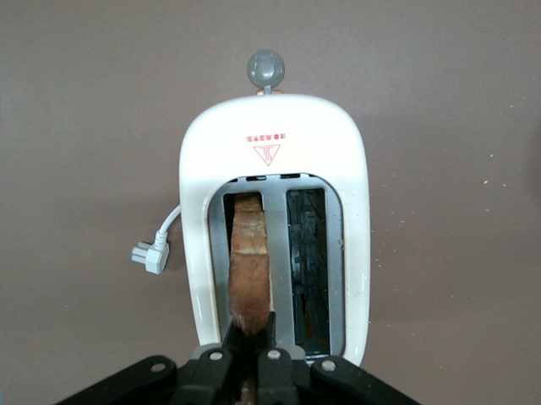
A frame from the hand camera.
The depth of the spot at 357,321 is 233mm.
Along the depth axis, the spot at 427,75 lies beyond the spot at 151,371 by 244mm.
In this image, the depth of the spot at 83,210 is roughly 382mm.
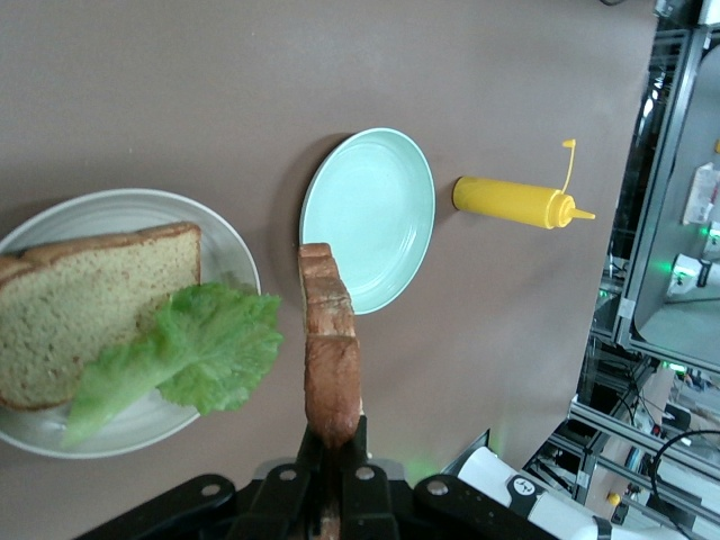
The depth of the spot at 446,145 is 561mm.
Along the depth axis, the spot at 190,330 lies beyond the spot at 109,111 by 44mm.
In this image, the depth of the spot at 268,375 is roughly 446mm.
